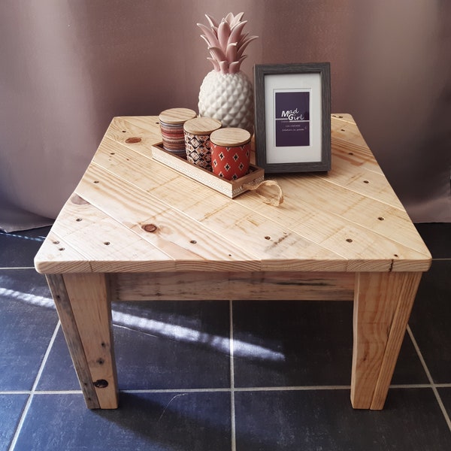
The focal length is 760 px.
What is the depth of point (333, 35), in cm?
190.6
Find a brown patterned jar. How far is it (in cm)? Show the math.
Location: (199, 140)
Edges: (198, 165), (201, 117)
Apparent span = sqrt((201 - 198)^2 + (165 - 117)^2) = 48 px
Physical span ≈ 10.0 cm
Depth = focal length * physical span / apparent span = 760 * 10.0 / 48 = 158.3 cm
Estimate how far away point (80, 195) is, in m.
1.548
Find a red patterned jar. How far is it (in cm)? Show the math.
Location: (230, 152)
Edges: (230, 128), (231, 180)
Apparent span = sqrt((231 - 230)^2 + (180 - 128)^2) = 52 px
Physical span ≈ 10.3 cm
Depth = focal length * physical span / apparent span = 760 * 10.3 / 52 = 150.5 cm
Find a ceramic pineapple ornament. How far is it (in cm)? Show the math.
Location: (227, 74)
Edges: (224, 17), (230, 125)
Apparent span = sqrt((230 - 224)^2 + (125 - 17)^2) = 108 px
Physical span ≈ 23.0 cm
Depth = focal length * physical span / apparent span = 760 * 23.0 / 108 = 161.9 cm
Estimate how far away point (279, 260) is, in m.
1.361
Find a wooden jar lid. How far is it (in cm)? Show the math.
Location: (230, 137)
Edges: (210, 137), (249, 136)
Apparent span = sqrt((249 - 210)^2 + (137 - 136)^2) = 39 px
Physical span ≈ 8.0 cm
Depth = focal length * physical span / apparent span = 760 * 8.0 / 39 = 155.9 cm
